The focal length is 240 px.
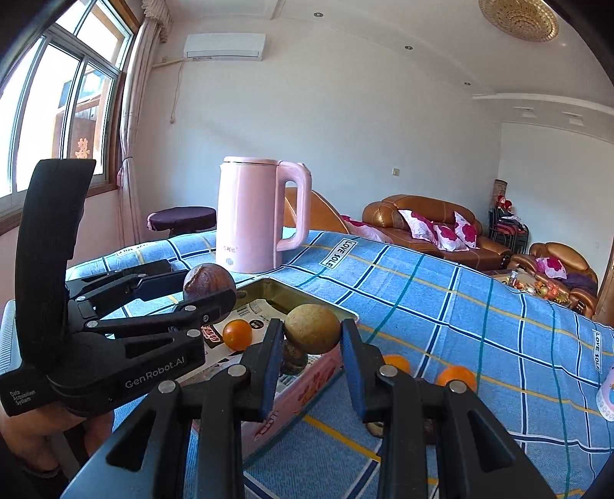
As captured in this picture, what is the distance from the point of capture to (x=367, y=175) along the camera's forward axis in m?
2.49

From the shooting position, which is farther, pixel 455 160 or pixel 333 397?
pixel 455 160

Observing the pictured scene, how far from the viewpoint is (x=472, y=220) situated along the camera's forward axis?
2.78 m

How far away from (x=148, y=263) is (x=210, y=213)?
4.798 feet

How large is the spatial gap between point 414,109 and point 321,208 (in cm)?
234.5

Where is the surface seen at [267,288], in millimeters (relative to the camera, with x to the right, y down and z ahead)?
(-60, 35, 332)

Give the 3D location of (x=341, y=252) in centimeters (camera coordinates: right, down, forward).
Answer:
(6.5, -2.4, 48.1)

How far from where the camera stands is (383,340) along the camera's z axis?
282 millimetres

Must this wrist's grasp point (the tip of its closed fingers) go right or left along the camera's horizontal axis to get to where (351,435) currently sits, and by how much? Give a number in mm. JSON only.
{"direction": "right", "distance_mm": 34}

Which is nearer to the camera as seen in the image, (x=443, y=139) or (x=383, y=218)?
(x=383, y=218)

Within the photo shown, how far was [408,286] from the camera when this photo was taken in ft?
1.26

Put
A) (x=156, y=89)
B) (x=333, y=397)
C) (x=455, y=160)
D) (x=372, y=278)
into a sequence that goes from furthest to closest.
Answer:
(x=455, y=160) > (x=156, y=89) > (x=372, y=278) > (x=333, y=397)

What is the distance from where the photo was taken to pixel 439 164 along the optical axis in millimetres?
2695

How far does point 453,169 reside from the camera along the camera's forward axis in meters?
2.77

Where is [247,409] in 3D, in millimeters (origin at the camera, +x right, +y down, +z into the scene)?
(-20, 47, 64)

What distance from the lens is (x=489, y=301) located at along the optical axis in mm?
321

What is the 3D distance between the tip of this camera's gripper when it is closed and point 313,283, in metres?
0.28

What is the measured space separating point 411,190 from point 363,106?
1210 millimetres

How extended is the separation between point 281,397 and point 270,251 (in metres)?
0.33

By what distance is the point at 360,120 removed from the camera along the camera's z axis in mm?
2223

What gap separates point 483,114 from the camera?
2.59 metres

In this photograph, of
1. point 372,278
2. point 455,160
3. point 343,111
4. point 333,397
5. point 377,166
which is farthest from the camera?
point 455,160

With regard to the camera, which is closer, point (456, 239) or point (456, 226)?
point (456, 239)

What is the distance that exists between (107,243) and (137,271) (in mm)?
1762

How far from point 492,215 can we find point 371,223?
243.5 centimetres

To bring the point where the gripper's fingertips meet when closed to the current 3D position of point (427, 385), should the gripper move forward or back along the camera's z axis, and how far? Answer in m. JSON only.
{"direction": "back", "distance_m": 0.060}

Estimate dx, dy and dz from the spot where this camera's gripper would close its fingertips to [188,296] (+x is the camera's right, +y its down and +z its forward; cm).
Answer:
(-9.2, -1.2, 3.1)
